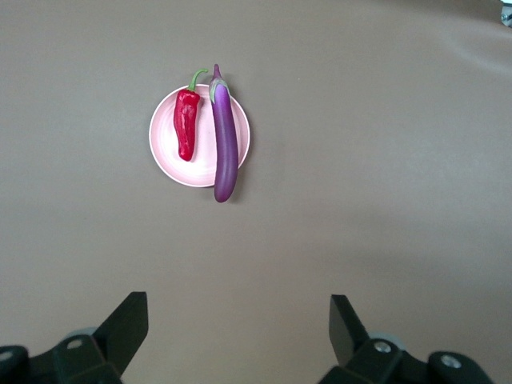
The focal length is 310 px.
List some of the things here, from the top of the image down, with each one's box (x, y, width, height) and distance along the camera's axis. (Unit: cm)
purple eggplant: [209, 64, 29, 138], 55.6 cm
red chili pepper: [174, 69, 34, 93], 58.0 cm
pink plate: [149, 84, 101, 103], 62.6 cm

